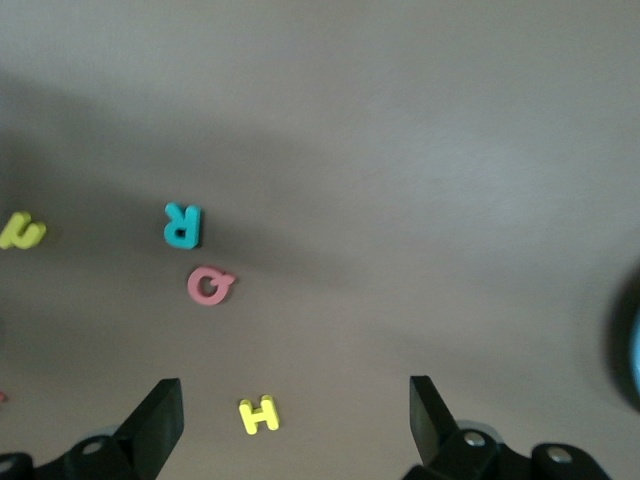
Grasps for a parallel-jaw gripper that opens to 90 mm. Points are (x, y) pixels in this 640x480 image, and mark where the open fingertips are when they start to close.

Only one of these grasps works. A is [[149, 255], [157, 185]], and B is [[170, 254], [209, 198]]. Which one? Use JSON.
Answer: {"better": "B", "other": "misses"}

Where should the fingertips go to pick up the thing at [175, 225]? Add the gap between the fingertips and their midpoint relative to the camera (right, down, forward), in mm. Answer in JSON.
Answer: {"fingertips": [[155, 221], [213, 226]], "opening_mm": 47, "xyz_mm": [-111, -14, 313]}

